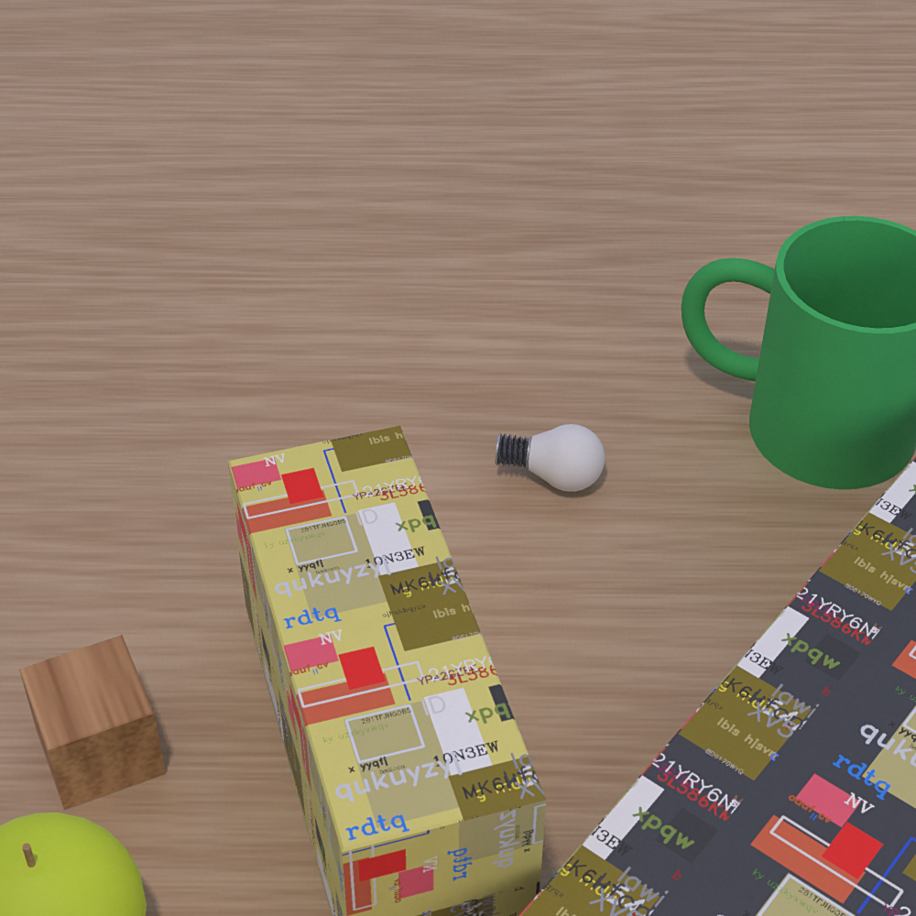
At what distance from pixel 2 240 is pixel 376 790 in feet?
1.381

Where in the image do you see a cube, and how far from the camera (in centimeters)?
(93, 721), 62.5 centimeters

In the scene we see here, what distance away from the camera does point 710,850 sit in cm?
57.5

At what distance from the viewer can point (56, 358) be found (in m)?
0.806

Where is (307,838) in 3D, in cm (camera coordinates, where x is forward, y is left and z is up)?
(63.7, 5.3, -13.4)

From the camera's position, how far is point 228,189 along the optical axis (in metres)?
0.891

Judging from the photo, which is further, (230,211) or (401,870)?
(230,211)

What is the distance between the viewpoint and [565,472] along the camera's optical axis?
73.4 cm

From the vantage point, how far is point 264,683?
0.684 metres

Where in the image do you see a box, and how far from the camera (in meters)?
[384,686], 0.575 meters

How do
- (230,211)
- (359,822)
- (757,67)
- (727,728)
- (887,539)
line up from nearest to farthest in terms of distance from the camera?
(359,822), (727,728), (887,539), (230,211), (757,67)

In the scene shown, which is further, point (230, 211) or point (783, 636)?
point (230, 211)

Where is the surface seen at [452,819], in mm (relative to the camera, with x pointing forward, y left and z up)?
(541, 2, -108)

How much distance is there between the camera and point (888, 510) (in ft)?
2.217

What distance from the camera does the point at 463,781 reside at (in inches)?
21.68

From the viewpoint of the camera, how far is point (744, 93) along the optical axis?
0.949 m

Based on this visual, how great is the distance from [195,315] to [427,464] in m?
0.142

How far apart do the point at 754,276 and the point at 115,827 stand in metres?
0.328

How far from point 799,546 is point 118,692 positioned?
0.278m
